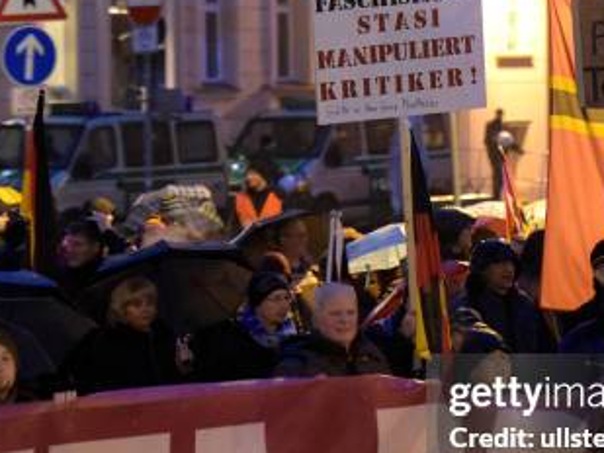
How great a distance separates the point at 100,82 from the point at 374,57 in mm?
29989

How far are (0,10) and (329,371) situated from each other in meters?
7.09

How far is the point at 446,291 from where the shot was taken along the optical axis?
1316cm

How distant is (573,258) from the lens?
566 inches

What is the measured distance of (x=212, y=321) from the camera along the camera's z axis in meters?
12.4

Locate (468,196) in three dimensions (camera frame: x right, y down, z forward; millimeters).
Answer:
(2336, -426, 40564)

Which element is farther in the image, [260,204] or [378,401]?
[260,204]

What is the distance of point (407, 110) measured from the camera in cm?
1189

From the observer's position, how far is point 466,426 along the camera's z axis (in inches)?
388

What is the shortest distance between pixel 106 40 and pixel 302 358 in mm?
31397

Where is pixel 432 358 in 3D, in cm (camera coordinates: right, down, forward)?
(45, 46, 998)

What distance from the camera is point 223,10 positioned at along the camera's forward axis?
4436cm

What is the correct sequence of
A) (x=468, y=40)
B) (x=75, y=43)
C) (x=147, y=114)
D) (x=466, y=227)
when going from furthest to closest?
(x=75, y=43), (x=147, y=114), (x=466, y=227), (x=468, y=40)

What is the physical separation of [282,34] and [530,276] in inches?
1191

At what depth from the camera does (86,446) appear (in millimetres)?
9336

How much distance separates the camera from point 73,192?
3375 centimetres

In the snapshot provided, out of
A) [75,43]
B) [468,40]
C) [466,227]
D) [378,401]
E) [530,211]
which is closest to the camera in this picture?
[378,401]

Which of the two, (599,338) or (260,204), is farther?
(260,204)

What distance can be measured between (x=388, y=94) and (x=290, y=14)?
33.6 m

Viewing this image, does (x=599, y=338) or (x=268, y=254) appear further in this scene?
(x=268, y=254)

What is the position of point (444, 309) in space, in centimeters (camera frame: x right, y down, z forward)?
(58, 34, 1173)

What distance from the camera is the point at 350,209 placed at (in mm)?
38070

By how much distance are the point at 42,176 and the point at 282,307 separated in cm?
257
